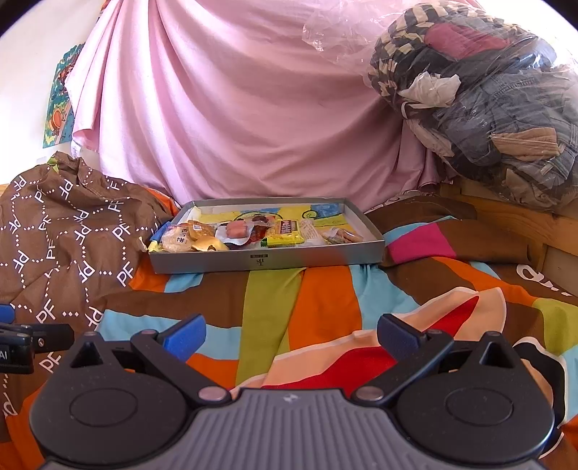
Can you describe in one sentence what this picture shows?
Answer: A black gripper faces a grey tray of packaged items on a colourful patterned cloth, with a pink sheet draped behind and a clear plastic bag stuffed with fabric or clothes at the upper right.
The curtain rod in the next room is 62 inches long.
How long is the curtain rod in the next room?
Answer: 62 inches
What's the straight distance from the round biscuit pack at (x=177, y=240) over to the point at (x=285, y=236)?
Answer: Around 16.5 cm.
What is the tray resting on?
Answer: A colourful patterned cloth
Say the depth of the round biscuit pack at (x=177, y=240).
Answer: Around 38.2 cm.
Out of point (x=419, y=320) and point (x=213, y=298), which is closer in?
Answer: Point (x=419, y=320).
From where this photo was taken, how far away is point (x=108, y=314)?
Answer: Around 28.0 cm.
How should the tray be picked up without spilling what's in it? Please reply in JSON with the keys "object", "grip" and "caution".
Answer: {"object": "tray", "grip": "hold it firmly by the rim and support its weight", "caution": "keep it level so the loose packets don't slide out"}
